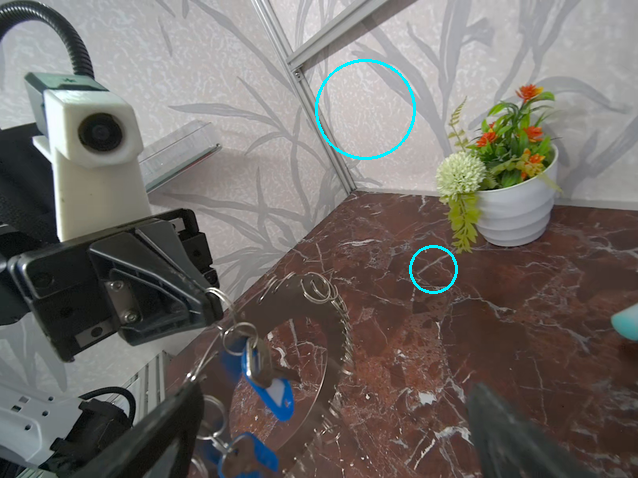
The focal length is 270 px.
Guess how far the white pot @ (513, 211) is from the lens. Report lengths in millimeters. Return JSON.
{"estimate_mm": 361}

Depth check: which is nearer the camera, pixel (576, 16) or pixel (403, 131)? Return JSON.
{"estimate": "pixel (576, 16)"}

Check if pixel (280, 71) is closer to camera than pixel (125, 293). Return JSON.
{"estimate": false}

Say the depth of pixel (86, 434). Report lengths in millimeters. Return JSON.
{"estimate_mm": 388}

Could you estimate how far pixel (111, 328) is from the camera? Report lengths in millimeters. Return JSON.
{"estimate_mm": 183}

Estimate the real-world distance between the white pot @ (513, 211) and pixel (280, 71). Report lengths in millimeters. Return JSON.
{"estimate_mm": 697}

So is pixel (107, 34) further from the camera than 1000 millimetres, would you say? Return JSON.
{"estimate": false}

